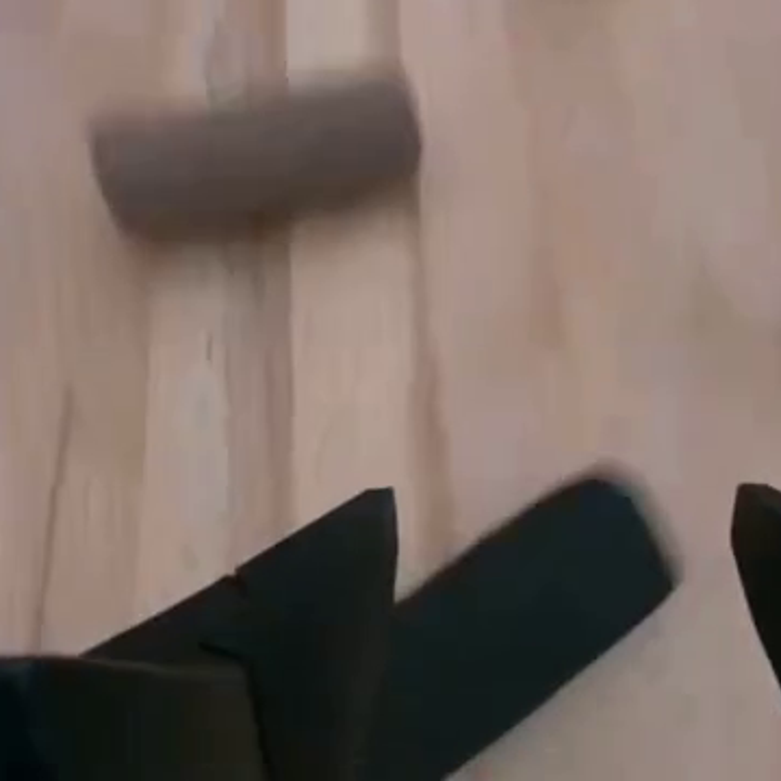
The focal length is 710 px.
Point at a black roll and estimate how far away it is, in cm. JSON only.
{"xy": [526, 604], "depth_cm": 17.7}
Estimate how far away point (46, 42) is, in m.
0.276
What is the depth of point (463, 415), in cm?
22.8
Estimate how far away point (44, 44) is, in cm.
27.5
